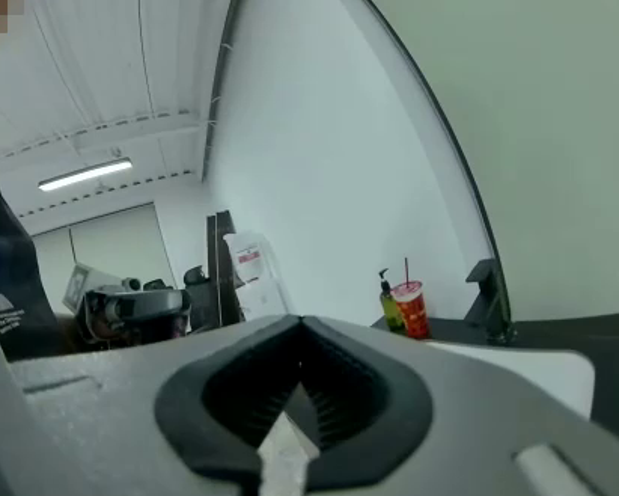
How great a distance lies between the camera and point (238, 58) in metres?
1.250

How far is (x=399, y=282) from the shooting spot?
79.7 centimetres

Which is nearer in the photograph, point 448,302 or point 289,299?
point 448,302

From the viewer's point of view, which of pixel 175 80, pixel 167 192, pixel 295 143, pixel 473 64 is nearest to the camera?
pixel 473 64

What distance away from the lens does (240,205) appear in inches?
91.28

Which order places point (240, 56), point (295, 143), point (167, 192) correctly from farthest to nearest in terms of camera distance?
point (167, 192)
point (240, 56)
point (295, 143)

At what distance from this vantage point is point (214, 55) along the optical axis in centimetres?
128.7

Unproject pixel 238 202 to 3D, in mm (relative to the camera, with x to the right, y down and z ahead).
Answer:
(-756, -468, 2316)

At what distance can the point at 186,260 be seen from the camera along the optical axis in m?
3.759

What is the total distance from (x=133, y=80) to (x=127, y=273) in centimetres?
323.3

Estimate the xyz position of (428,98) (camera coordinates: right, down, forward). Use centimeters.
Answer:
(38.4, -45.3, 57.1)

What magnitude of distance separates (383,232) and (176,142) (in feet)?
10.249

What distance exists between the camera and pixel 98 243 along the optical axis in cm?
312.4

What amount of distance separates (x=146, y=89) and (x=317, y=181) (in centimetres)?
198.5

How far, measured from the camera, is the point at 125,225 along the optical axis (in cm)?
335.8

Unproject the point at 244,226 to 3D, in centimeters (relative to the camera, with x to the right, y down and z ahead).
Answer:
(-70.5, -21.8, 241.2)

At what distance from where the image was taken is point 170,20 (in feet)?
3.120

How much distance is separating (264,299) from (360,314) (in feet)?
3.257

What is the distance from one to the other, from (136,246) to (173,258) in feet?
2.395

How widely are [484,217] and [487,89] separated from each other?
361 millimetres

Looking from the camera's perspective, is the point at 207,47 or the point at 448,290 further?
the point at 207,47

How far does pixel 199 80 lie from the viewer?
1.696 metres

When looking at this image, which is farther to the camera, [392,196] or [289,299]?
[289,299]
